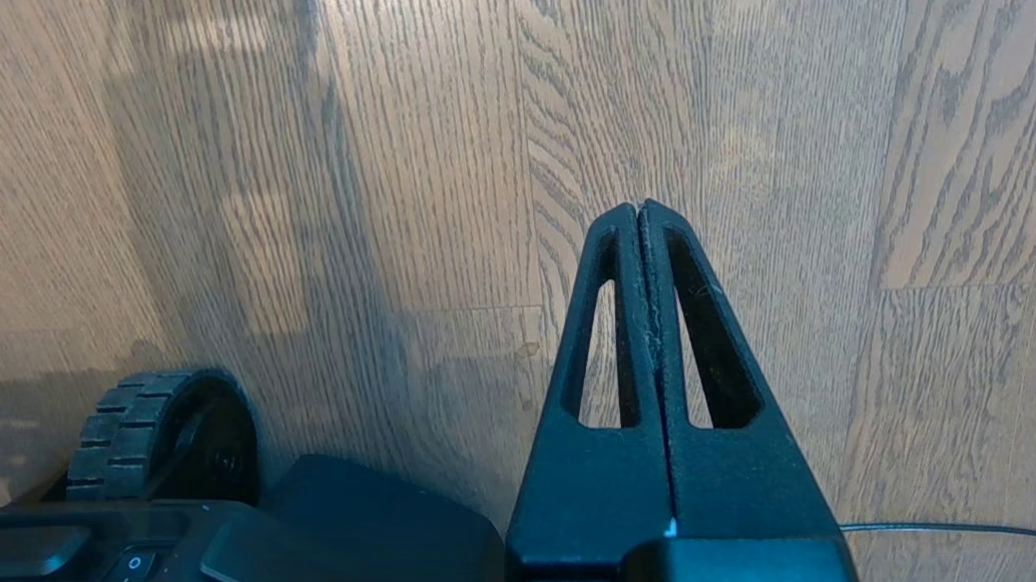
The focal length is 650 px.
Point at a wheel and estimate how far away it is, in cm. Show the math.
Location: (167, 446)
Edges: (80, 433), (255, 436)
Span in pixels = sqrt((255 - 80)^2 + (436 - 433)^2) = 175 px
True span ≈ 12.8 cm
Depth = focal length * true span / span in pixels = 650 * 12.8 / 175 = 47.5 cm
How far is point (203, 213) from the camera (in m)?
0.469
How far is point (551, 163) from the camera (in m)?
0.448
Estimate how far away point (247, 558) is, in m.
0.344
